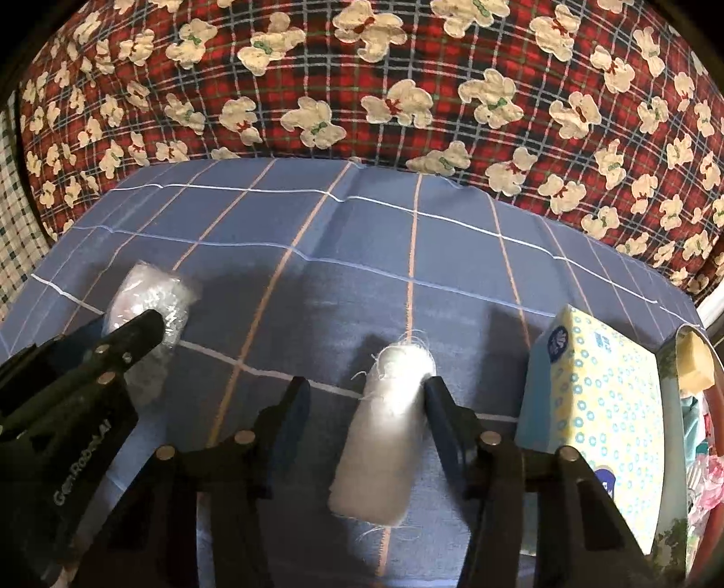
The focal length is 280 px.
- depth reading for the point at (469, 481) (mm): 56
- depth reading for the point at (285, 85) (mm): 236
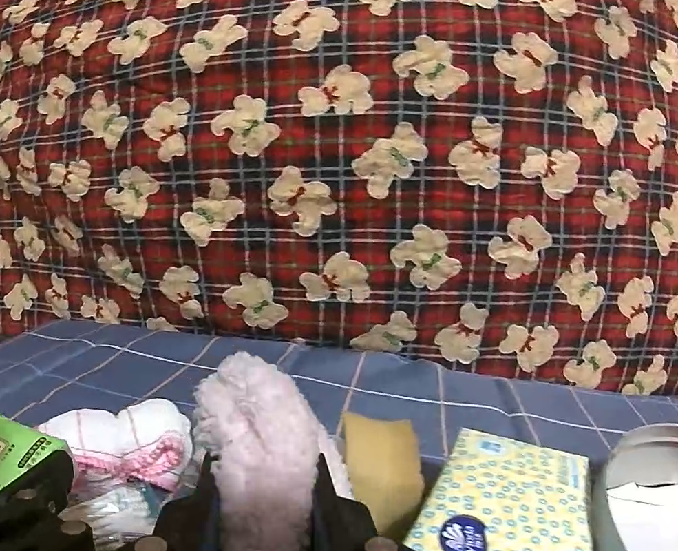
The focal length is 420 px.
- depth reading for the point at (84, 399) (mm): 321
- depth reading for the point at (209, 477) (mm): 93
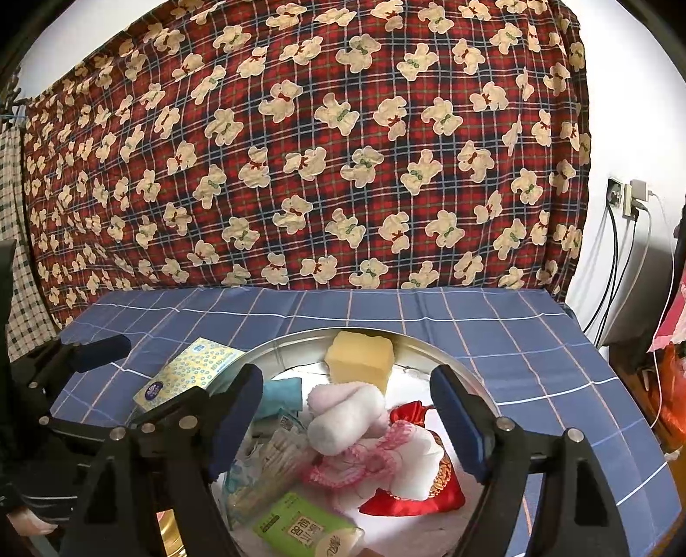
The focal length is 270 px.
- depth reading for the point at (560, 225) (mm): 415
- depth reading for the point at (272, 476) (mm): 157
